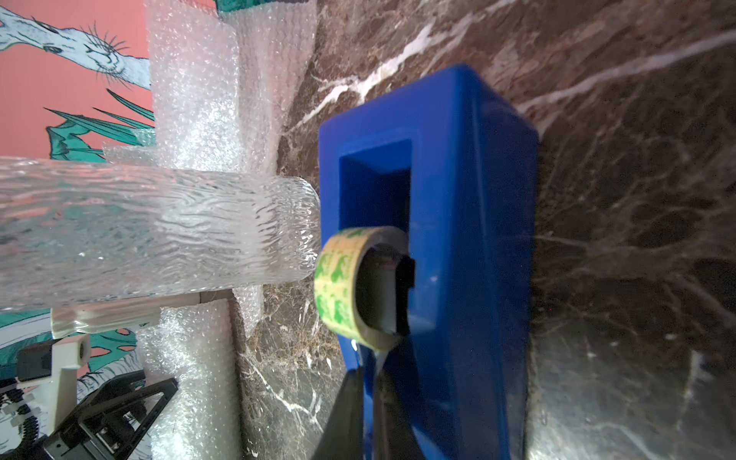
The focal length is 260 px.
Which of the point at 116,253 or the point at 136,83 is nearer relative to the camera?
the point at 116,253

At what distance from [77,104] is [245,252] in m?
0.485

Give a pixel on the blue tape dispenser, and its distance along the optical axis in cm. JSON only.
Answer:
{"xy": [458, 198], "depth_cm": 6.3}

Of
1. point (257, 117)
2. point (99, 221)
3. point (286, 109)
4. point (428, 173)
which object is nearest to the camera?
point (428, 173)

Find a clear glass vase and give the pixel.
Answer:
(159, 230)

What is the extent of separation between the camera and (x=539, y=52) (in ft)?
0.338

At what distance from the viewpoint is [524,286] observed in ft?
0.328

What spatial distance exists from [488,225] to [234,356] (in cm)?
39.0

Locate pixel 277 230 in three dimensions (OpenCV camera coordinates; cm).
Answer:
(-6.2, -0.4, 18.5)

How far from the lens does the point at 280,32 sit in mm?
223

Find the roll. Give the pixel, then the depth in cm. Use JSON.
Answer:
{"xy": [338, 286], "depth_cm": 7.5}

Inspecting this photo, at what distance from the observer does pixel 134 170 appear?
140 mm

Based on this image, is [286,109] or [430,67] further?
[286,109]

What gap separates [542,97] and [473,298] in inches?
3.34

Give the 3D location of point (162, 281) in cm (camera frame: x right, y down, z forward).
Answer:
(-11.9, 2.5, 15.1)

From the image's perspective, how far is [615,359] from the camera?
90mm

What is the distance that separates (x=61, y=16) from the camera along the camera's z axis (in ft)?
0.947

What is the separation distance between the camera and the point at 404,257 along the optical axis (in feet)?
0.239

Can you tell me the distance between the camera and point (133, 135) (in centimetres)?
48.8

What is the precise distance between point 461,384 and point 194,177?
0.568 ft
